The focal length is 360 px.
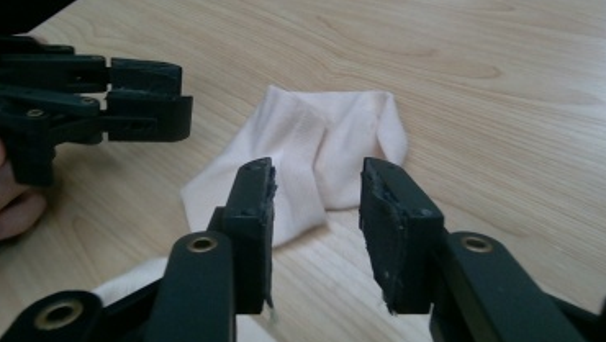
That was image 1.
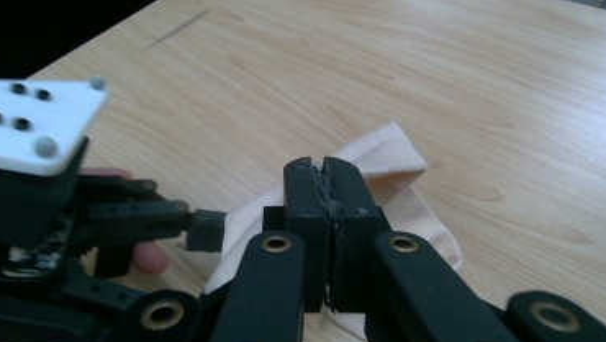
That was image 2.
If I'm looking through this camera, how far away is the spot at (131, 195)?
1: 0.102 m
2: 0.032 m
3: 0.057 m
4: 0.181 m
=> 4
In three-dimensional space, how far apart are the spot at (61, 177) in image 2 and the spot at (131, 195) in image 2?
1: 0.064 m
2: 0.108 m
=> 1
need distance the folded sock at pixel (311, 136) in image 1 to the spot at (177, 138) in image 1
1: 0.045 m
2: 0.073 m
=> 2
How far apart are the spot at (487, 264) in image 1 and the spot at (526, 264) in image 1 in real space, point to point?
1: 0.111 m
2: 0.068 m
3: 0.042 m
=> 1
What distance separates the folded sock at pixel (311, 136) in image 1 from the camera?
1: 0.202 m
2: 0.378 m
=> 1
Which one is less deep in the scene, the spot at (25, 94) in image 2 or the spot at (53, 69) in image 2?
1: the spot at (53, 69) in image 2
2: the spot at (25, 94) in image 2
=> 2
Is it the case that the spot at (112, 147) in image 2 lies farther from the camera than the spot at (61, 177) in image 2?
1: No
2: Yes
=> 2
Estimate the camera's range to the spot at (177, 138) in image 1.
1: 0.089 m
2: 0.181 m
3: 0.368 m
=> 2
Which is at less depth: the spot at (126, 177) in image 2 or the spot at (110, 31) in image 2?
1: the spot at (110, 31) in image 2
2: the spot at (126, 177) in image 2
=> 2
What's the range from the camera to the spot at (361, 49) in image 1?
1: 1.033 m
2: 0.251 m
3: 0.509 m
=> 2
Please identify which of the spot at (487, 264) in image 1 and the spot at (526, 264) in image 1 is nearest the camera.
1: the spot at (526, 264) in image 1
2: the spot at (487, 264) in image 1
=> 2
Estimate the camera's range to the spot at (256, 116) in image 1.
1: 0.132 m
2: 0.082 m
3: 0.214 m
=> 3
